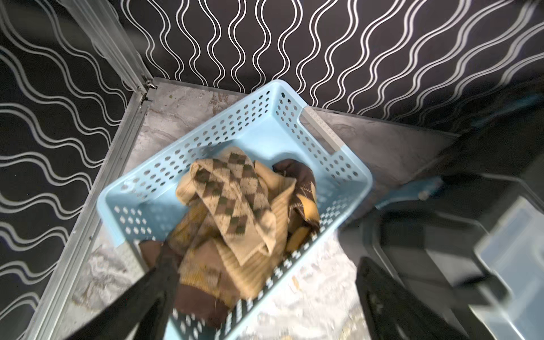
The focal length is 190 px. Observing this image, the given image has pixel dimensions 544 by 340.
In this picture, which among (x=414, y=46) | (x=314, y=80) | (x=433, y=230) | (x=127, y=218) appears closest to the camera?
(x=433, y=230)

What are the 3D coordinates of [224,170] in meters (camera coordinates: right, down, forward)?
(-0.057, 0.012, 0.249)

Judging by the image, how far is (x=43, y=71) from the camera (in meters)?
0.24

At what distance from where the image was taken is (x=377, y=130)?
1.309ft

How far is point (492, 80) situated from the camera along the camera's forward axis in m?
0.32

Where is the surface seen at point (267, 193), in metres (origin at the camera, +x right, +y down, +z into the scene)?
(-0.001, 0.044, 0.274)

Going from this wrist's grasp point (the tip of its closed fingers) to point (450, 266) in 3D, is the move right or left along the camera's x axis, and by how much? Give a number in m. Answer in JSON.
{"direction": "right", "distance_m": 0.145}

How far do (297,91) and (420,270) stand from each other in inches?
13.12

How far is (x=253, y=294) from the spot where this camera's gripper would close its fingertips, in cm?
14.1

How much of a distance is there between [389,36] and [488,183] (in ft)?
0.73

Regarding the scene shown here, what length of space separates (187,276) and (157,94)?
1.043 ft

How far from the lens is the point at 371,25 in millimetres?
276

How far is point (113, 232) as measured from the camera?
209 mm

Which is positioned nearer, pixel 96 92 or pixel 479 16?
pixel 479 16

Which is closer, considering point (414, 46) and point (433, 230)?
point (433, 230)

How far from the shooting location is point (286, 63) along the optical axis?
348 millimetres

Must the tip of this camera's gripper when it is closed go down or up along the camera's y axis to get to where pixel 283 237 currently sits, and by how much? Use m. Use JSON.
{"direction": "down", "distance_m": 0.047}

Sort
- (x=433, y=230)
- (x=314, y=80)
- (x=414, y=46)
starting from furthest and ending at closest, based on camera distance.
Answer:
(x=314, y=80)
(x=414, y=46)
(x=433, y=230)

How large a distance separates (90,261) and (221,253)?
0.685 feet

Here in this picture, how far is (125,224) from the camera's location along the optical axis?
0.23 metres

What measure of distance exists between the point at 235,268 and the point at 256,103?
0.22 metres

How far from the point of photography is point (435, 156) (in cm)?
38.9

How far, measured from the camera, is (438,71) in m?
0.32

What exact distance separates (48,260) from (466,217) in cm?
50.6

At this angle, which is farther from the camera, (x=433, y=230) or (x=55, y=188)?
(x=55, y=188)

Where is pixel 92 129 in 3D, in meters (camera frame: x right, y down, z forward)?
(-0.300, -0.049, 0.324)

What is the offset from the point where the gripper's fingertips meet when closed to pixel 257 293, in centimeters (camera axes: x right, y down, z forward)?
(-1.2, 8.7, 11.4)
